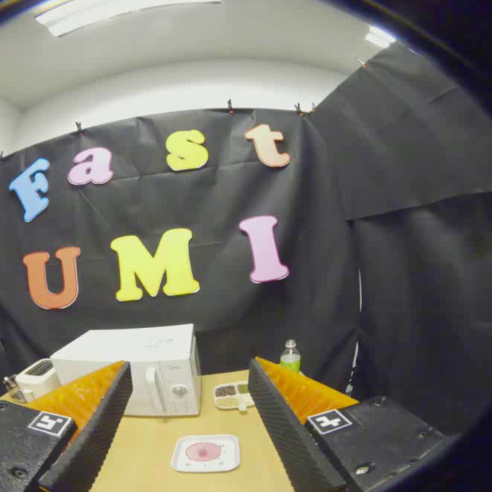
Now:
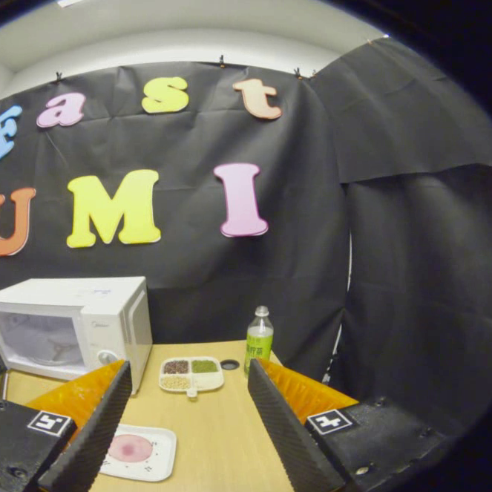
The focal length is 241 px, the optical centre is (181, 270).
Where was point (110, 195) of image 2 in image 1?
[152, 253]
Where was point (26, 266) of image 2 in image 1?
[77, 317]
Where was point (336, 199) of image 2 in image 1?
[343, 236]
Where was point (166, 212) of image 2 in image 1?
[202, 266]
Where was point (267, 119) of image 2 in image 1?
[278, 167]
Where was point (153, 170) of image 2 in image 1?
[186, 228]
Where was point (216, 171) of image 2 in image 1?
[241, 226]
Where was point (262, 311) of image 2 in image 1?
[290, 343]
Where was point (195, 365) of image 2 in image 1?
[240, 388]
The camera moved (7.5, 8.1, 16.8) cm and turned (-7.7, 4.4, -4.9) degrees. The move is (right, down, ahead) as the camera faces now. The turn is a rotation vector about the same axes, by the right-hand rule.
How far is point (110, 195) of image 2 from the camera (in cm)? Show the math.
Match in image 1: (152, 253)
Lens distortion: too large to triangulate
Depth by eye ~ 85.8 cm
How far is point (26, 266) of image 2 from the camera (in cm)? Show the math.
Match in image 1: (77, 317)
Lens distortion: too large to triangulate
Depth by eye ~ 86.1 cm
